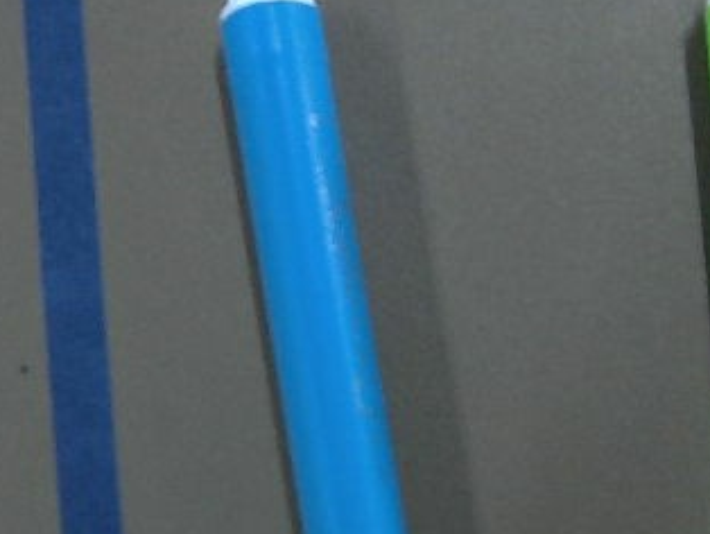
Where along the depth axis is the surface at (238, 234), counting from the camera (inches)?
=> The depth is 6.6 inches.
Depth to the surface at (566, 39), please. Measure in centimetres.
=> Depth: 16.4 centimetres.
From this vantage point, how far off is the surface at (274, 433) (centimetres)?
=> 16.6 centimetres or so.
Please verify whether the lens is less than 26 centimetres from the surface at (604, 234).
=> Yes
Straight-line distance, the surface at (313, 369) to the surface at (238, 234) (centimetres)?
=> Approximately 2.8 centimetres.
